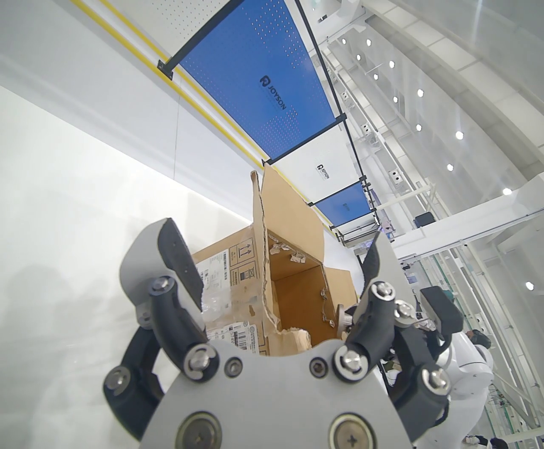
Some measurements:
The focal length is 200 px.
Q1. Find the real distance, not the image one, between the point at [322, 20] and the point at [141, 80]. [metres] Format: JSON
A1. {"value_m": 7.0}

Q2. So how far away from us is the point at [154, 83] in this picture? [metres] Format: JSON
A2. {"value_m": 1.4}

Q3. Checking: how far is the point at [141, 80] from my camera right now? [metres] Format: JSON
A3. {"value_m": 1.3}

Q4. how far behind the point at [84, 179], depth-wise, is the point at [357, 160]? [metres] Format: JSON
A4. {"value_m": 2.7}

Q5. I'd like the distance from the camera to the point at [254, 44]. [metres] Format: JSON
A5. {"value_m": 1.6}

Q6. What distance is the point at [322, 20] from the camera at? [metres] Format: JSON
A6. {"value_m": 5.6}

